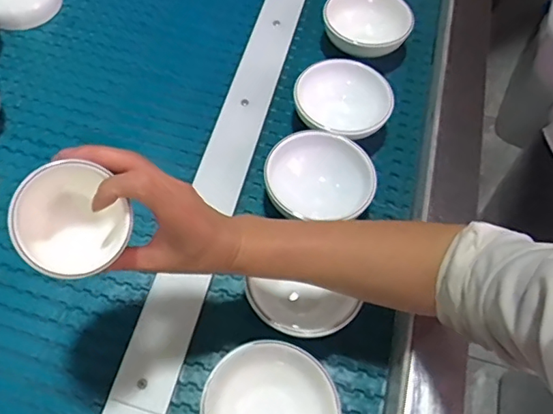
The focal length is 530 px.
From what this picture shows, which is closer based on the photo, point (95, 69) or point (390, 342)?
point (390, 342)

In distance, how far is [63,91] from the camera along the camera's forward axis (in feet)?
2.180

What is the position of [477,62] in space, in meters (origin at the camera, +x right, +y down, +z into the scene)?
(0.249, -0.182, 0.684)

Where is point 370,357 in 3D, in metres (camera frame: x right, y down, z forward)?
(0.089, 0.146, 0.534)

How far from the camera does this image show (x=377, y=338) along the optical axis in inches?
21.24

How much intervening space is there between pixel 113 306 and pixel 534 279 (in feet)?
1.276

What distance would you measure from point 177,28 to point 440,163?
403 mm

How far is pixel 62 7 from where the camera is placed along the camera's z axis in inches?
29.07

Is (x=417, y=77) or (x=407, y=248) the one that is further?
(x=417, y=77)

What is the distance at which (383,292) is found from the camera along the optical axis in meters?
0.433

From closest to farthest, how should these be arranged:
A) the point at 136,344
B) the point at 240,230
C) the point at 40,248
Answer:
the point at 40,248 < the point at 240,230 < the point at 136,344

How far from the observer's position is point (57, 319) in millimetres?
521

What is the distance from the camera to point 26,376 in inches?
19.35

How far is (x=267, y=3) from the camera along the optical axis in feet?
2.498

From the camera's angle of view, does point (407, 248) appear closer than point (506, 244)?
No

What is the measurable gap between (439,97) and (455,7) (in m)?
0.155

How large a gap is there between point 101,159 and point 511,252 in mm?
285

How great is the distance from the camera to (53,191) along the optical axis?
0.391 meters

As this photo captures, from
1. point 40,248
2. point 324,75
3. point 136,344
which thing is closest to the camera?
point 40,248

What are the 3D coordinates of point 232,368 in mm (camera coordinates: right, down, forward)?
(-41, 146, 485)

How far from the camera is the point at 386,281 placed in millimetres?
428

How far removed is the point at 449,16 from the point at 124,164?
1.752 ft

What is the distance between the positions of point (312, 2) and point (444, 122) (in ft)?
0.948
